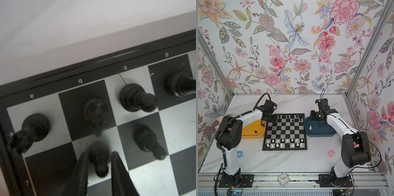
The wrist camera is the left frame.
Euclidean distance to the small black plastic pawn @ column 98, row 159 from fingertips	10mm
